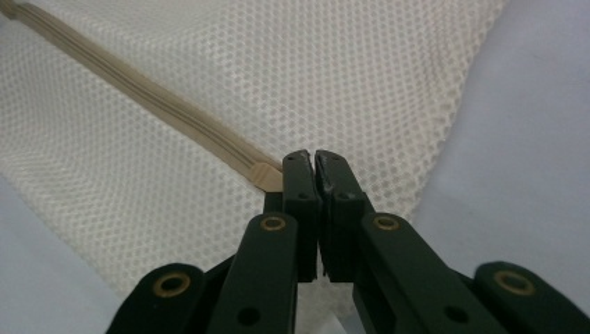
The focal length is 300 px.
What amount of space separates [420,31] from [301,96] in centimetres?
6.5

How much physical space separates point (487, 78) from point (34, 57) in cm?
24.7

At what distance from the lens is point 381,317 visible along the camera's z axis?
0.203 feet

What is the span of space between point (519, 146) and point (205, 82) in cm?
14.1

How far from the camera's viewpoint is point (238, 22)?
6.30 inches

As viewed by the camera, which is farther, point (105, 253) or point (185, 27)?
point (185, 27)

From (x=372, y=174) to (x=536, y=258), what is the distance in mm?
63

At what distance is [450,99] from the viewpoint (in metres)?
0.117

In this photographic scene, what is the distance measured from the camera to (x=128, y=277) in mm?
111

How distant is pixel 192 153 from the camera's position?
0.441 feet

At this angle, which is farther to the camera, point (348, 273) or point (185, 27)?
point (185, 27)

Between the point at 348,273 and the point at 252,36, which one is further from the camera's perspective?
the point at 252,36

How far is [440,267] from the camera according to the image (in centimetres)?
5.5

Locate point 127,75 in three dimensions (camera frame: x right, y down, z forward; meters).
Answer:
(-0.092, -0.050, 0.165)

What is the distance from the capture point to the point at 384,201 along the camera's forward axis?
101mm

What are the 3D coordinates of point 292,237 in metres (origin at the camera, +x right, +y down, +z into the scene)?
(0.000, 0.015, 0.066)

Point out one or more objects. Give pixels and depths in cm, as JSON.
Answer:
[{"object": "zipper", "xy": [173, 106], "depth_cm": 15.3}]

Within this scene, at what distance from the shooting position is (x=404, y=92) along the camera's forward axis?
123 mm
